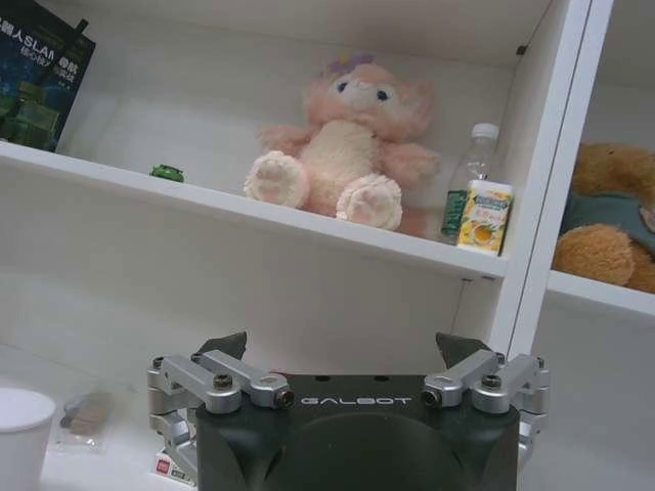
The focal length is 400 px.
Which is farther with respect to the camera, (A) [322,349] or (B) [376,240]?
(A) [322,349]

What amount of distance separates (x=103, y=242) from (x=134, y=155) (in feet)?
0.549

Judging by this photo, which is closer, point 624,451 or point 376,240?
point 376,240

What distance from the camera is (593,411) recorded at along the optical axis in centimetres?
56.2

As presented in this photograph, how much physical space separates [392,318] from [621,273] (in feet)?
1.036

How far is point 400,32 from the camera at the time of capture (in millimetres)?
601

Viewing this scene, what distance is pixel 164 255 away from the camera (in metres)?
0.700

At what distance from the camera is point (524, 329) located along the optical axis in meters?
0.369

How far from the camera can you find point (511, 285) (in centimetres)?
37.5

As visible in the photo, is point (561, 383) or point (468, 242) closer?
point (468, 242)

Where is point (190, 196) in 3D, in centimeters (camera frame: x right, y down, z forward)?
(-14.5, -5.7, 44.4)

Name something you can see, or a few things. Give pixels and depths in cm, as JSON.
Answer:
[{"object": "white mug", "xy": [19, 434], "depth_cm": 34.7}]

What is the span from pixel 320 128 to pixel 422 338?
1.132ft

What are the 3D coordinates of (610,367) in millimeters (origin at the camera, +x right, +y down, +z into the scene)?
(406, 168, 561)

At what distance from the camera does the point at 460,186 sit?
0.507 meters

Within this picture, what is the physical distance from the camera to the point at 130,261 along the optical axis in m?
0.712

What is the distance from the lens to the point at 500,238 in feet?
1.343

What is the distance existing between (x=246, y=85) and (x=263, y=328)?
421 mm
